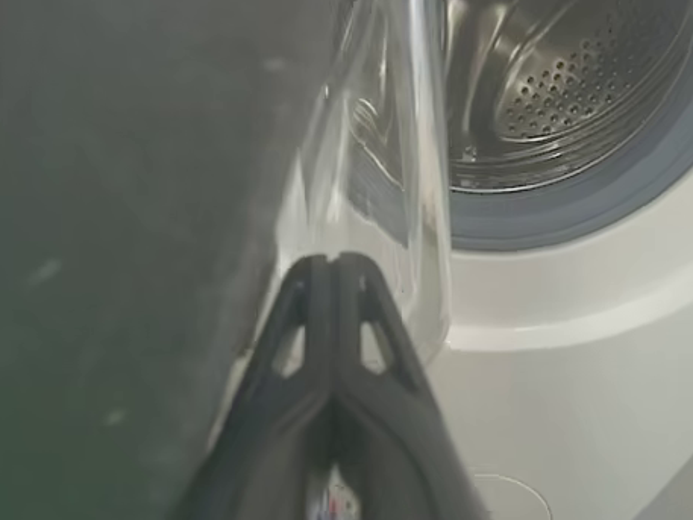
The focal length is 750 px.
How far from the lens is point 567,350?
1.857 ft

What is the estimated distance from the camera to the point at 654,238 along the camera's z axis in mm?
526

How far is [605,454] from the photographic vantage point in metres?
0.61

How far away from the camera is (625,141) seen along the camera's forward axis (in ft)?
1.66

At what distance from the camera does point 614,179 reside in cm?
51.3

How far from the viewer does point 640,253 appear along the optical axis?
1.751ft

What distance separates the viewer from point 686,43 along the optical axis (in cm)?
46.2
